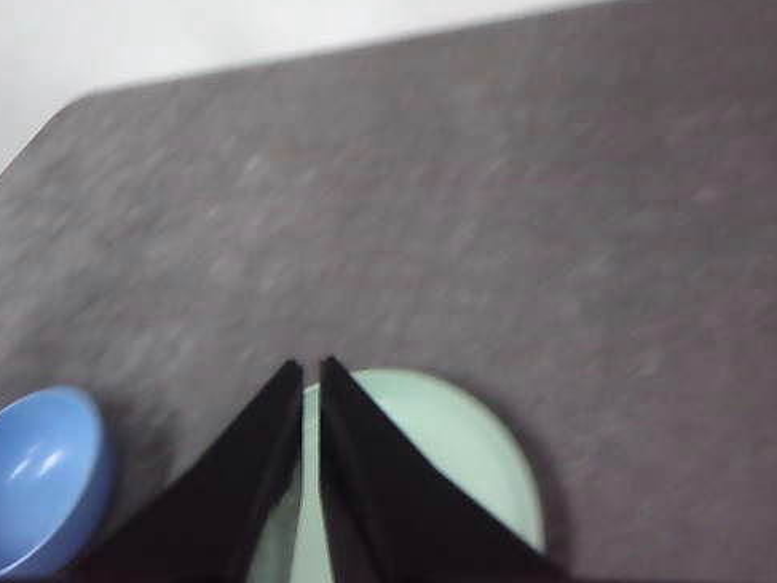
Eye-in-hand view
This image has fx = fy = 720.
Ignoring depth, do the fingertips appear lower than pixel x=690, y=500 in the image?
No.

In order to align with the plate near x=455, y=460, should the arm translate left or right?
For the plate near x=455, y=460, it's right.

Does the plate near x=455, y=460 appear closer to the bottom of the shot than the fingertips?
Yes.

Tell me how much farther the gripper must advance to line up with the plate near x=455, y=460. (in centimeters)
22.7 centimeters.

